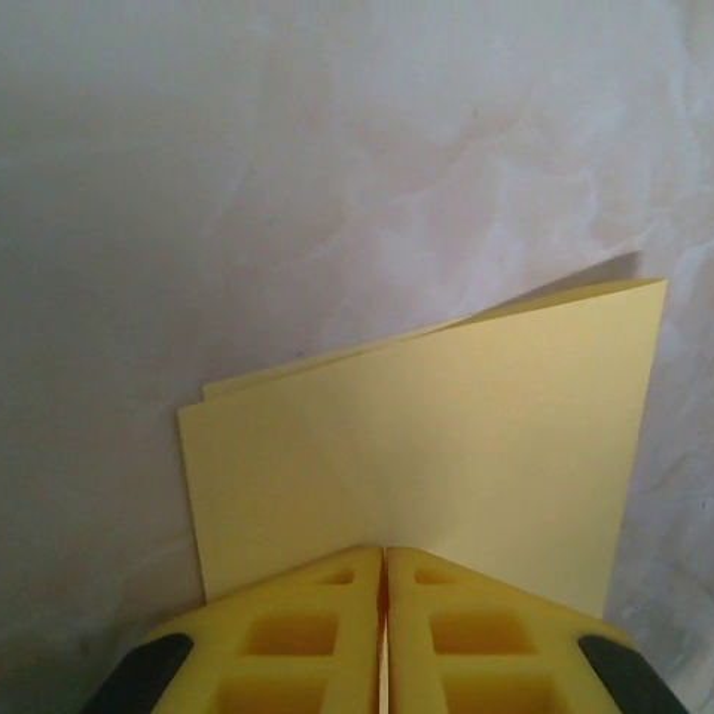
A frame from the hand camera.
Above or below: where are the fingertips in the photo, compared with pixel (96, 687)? above
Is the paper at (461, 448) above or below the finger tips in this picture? above
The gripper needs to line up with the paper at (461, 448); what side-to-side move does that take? right: 1.3 cm
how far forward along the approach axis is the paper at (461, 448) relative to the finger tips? 1.1 cm
